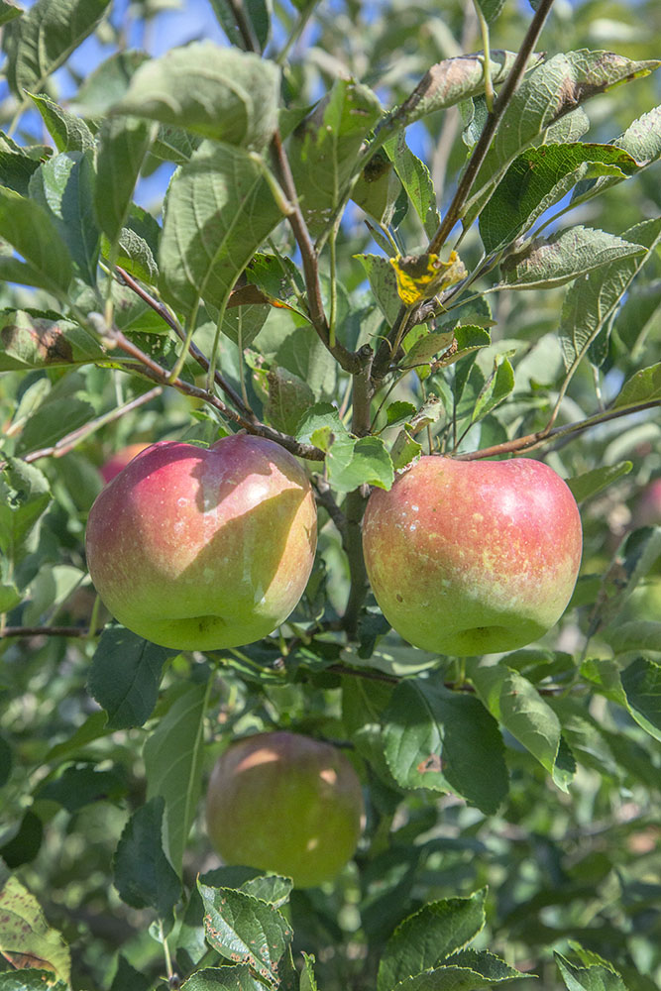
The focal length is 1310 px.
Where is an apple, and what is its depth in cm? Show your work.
Pixel: (203, 541)
Edges: (96, 587), (312, 497)
Span in pixels = √((312 − 96)² + (587 − 497)²) = 234 px
Physical span ≈ 7.9 cm
Depth = focal length × physical span ÷ span in pixels = 1310 × 7.9 ÷ 234 = 44.2 cm
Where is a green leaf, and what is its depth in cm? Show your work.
Pixel: (178, 767)
Edges: (174, 868), (188, 686)
Span in pixels = √((188 − 174)² + (868 − 686)²) = 183 px
Physical span ≈ 7.8 cm
Depth = focal length × physical span ÷ span in pixels = 1310 × 7.8 ÷ 183 = 55.8 cm
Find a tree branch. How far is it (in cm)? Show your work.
Pixel: (208, 398)
Edges: (97, 329), (321, 460)
Span in pixels = √((321 − 97)² + (460 − 329)²) = 259 px
Physical span ≈ 9.0 cm
Depth = focal length × physical span ÷ span in pixels = 1310 × 9.0 ÷ 259 = 45.5 cm
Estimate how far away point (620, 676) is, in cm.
53.5
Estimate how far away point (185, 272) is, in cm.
42.0
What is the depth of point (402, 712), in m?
0.538
